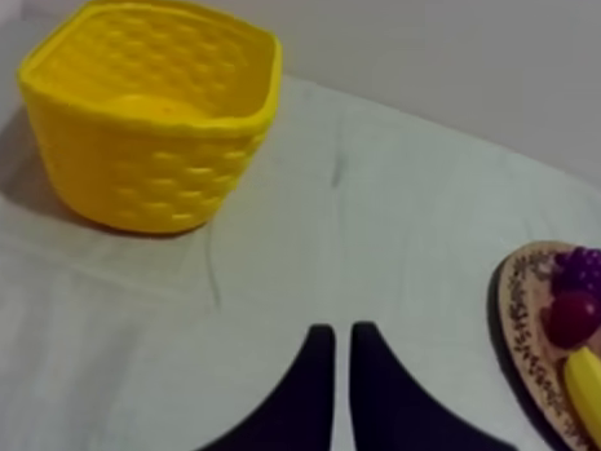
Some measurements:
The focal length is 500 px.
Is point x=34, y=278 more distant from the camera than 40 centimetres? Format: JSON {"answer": false}
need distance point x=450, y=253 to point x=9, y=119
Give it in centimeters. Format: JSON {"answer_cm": 46.7}
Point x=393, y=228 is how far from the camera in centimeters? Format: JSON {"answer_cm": 48.6}
